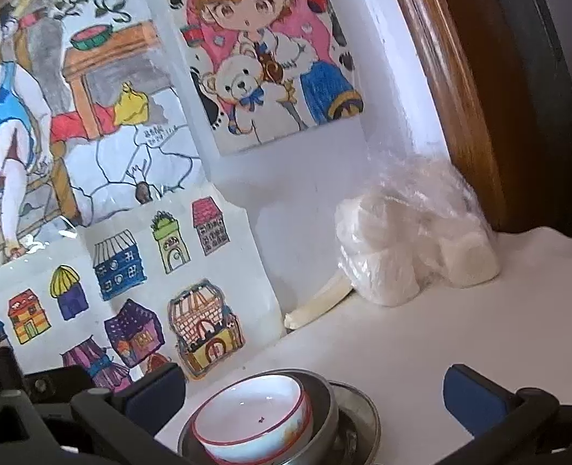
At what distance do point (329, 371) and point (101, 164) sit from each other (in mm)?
325

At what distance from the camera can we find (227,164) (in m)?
0.475

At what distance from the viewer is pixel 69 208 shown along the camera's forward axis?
0.377 meters

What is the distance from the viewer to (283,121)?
517 mm

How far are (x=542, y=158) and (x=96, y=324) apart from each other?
0.784 metres

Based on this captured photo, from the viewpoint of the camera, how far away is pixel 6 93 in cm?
33.2

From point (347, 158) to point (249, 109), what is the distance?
0.163 metres

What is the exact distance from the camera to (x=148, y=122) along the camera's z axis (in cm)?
42.2

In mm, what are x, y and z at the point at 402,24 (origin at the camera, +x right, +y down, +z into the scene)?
(178, -335, 567)

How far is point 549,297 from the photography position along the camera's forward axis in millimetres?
363

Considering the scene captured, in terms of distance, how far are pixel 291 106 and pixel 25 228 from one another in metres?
0.359

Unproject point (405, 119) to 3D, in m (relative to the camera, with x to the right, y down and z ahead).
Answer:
(0.196, -0.193, 0.641)

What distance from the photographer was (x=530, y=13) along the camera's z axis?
21.97 inches

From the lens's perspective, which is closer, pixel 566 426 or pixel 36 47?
pixel 566 426

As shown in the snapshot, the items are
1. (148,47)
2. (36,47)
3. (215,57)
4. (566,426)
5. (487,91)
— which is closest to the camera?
(566,426)

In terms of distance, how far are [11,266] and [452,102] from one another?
61.2 cm

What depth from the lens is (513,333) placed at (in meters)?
0.339

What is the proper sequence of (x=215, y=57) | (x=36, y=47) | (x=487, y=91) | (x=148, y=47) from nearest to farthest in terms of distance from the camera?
(x=36, y=47), (x=148, y=47), (x=215, y=57), (x=487, y=91)

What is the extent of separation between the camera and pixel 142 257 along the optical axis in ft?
1.383

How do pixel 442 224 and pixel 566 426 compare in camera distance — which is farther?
pixel 442 224

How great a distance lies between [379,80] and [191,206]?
371 mm

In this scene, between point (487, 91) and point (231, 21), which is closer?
point (231, 21)

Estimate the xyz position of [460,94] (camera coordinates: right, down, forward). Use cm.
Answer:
(25.5, -21.0, 53.9)
